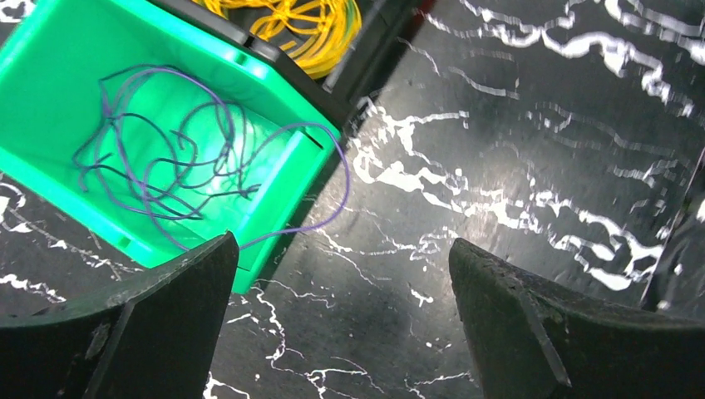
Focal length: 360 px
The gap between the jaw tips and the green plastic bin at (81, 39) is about 0.216 m.
